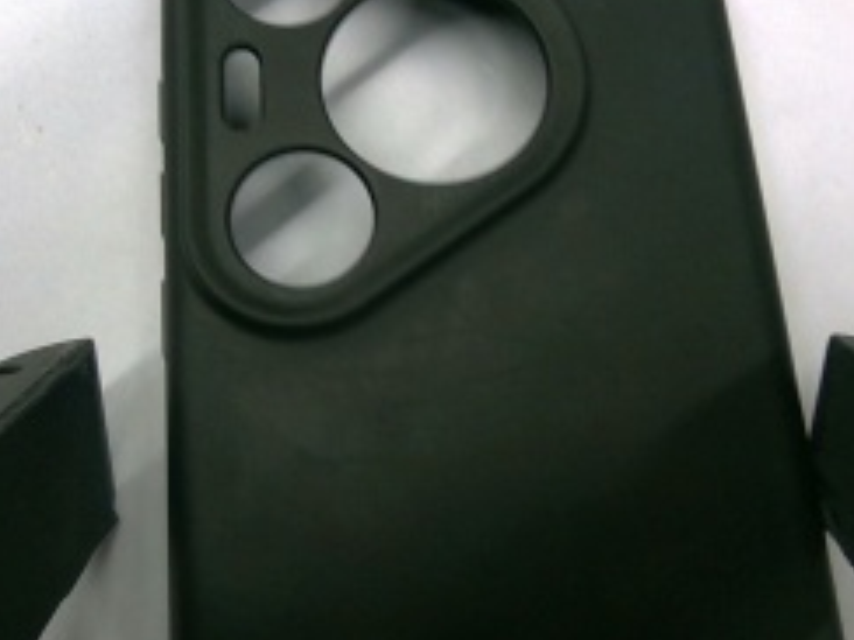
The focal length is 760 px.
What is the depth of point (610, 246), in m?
0.099
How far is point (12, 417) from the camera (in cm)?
6.8
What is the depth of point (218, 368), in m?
0.095
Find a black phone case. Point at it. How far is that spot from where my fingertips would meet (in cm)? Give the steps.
Where the fingertips would meet: pixel (460, 365), depth ~ 11.4 cm
Black phone case: pixel (495, 529), depth ~ 9.2 cm
Forward = object depth - fingertip depth = 9.2 - 11.4 = -2.2 cm
Right of the fingertips ~ 0.2 cm
Down from the fingertips ~ 1.9 cm
Distance = sqrt(forward**2 + right**2 + down**2) = sqrt((-2.2)**2 + 0.2**2 + 1.9**2) = 2.9 cm
